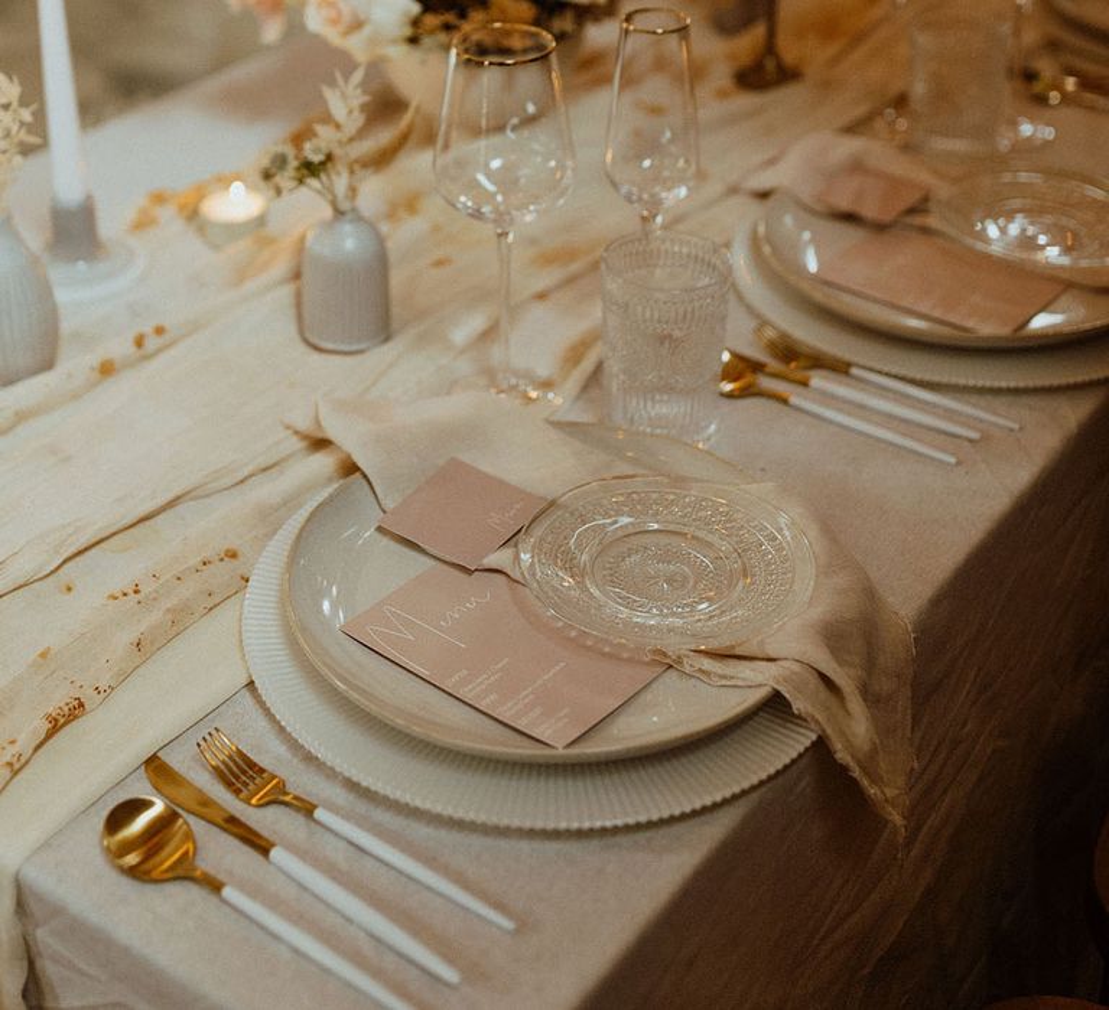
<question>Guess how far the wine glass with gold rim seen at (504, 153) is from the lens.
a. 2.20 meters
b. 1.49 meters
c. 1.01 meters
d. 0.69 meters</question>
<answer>b.</answer>
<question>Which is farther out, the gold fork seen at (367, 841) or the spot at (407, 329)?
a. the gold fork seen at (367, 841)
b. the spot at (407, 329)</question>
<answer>b.</answer>
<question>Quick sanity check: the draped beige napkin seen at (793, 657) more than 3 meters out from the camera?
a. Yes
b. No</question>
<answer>b.</answer>
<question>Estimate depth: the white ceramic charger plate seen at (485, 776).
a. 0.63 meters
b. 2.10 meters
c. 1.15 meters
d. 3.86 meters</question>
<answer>c.</answer>
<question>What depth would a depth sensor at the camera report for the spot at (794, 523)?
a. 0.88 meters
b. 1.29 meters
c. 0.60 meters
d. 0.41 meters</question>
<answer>b.</answer>
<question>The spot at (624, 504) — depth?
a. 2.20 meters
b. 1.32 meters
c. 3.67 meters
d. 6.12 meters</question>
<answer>b.</answer>
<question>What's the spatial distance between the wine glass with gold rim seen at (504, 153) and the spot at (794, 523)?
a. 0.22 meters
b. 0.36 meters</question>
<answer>b.</answer>
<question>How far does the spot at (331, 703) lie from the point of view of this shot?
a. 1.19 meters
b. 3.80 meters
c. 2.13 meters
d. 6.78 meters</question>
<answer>a.</answer>
